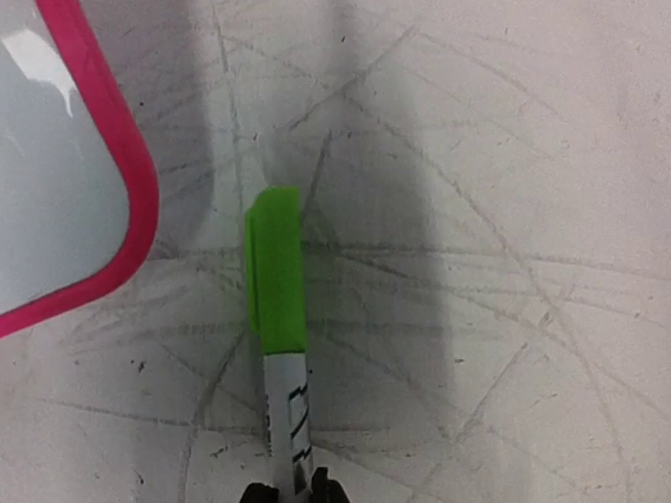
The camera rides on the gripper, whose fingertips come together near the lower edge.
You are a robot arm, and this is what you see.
* **wrist-cam end effector alignment to the marker:** 0.3 inches to the left, 2.1 inches up
* **jaw tips to the marker forward along the gripper's pointing direction:** 1.4 inches
